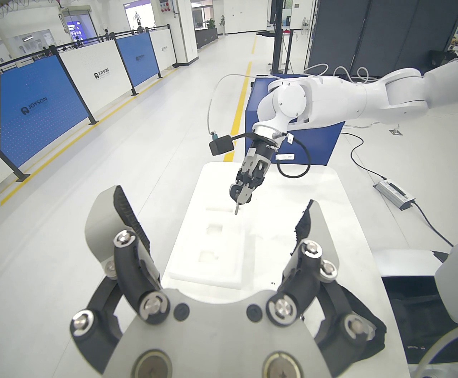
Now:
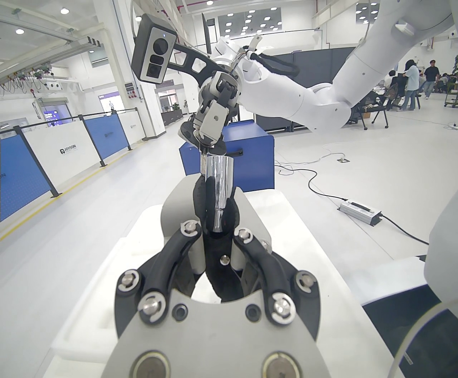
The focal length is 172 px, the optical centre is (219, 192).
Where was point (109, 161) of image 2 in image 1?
[140, 90]
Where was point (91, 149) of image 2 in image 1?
[123, 75]
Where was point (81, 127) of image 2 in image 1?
[113, 48]
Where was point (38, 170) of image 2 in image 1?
[75, 95]
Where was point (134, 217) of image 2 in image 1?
[172, 157]
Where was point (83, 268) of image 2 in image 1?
[132, 197]
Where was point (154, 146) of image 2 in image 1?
[185, 75]
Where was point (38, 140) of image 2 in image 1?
[73, 62]
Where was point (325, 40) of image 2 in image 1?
out of view
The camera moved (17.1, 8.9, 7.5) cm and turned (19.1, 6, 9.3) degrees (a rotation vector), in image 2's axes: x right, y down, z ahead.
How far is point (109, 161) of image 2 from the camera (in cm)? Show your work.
In image 1: (140, 90)
Lens distortion: small
Without the rotation = (140, 90) rotated by (-19.1, -6, -9.3) degrees = (118, 167)
Disparity in x = 118 - 109 = 9 px, too small to triangulate
Depth ≈ 432.5 cm
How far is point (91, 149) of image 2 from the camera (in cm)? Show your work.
In image 1: (123, 75)
Lens distortion: too large to triangulate
Depth ≈ 377.5 cm
